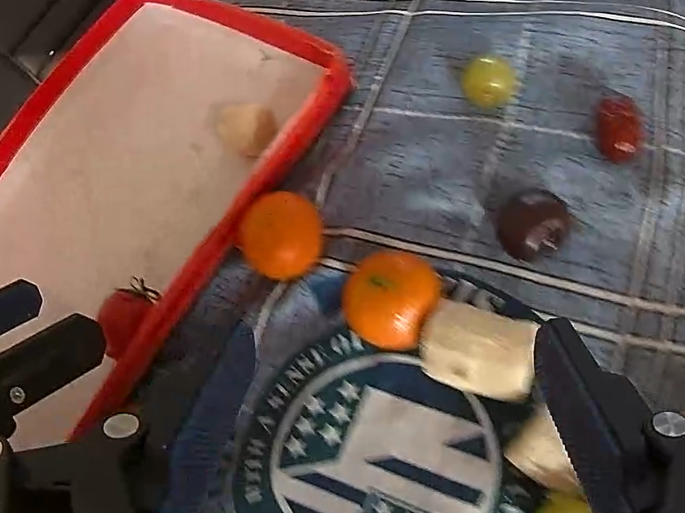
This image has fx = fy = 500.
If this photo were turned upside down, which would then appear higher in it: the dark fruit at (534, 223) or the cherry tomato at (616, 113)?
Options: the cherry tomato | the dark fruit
the dark fruit
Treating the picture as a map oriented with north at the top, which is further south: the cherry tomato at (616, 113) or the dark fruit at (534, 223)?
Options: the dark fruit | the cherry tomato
the dark fruit
